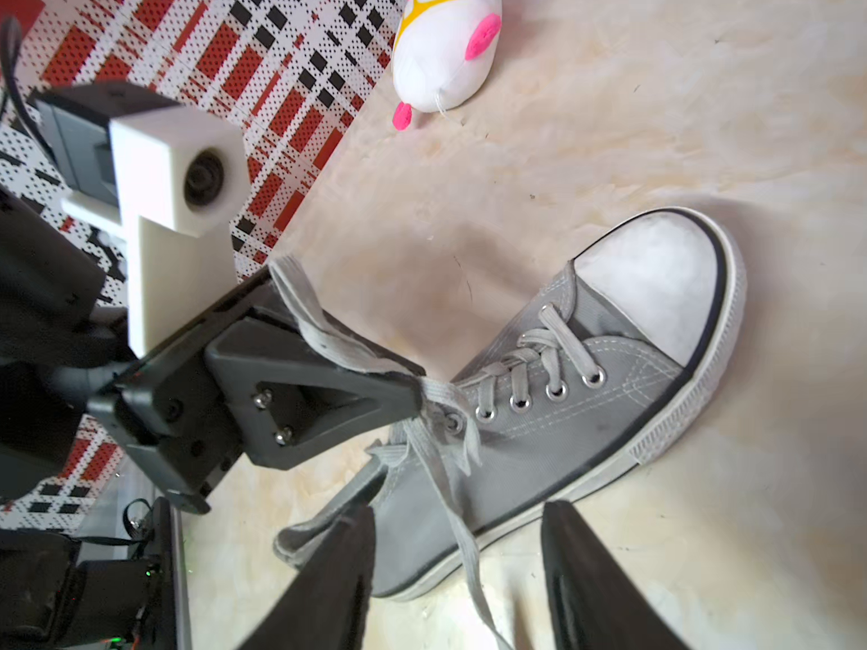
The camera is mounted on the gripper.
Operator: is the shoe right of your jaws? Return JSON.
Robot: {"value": true}
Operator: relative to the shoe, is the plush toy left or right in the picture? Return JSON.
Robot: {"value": "left"}
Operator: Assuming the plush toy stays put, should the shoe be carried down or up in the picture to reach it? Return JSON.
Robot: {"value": "up"}
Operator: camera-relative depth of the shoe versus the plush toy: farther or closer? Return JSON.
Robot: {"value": "closer"}
